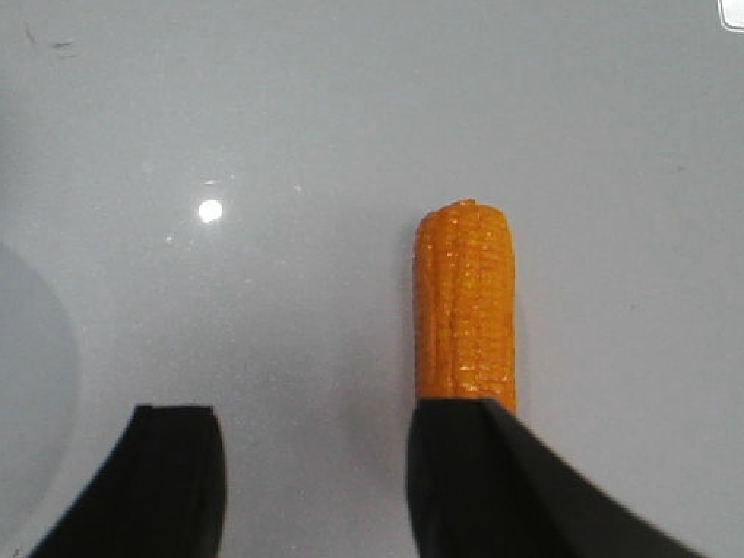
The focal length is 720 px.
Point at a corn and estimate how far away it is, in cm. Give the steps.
Pixel: (462, 266)
Edges: (415, 306), (512, 305)
Size in pixels = √((512 - 415)² + (306 - 305)²) = 97 px
Physical size ≈ 4.0 cm
Distance = focal length · physical size / size in pixels = 720 · 4.0 / 97 = 29.7 cm
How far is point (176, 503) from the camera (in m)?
0.088
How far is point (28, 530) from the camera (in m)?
0.305
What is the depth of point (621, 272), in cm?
34.3
